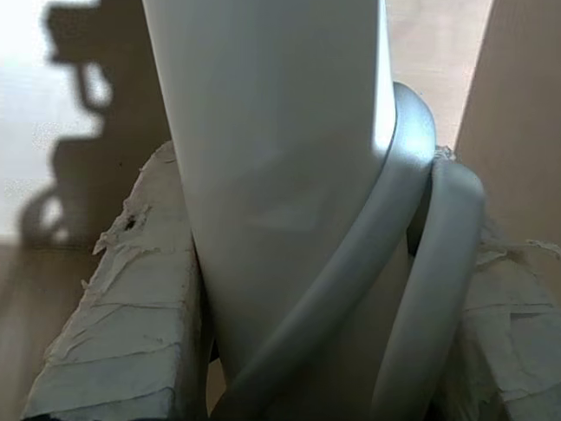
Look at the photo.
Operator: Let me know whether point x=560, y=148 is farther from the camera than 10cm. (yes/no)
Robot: Yes.
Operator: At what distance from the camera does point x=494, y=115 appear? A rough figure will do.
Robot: 27cm.
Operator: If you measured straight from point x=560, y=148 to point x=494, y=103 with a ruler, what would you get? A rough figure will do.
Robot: 5cm.
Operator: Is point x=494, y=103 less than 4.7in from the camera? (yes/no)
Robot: No.
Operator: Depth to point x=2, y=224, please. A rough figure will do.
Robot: 24cm.
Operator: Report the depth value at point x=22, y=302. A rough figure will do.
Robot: 21cm.
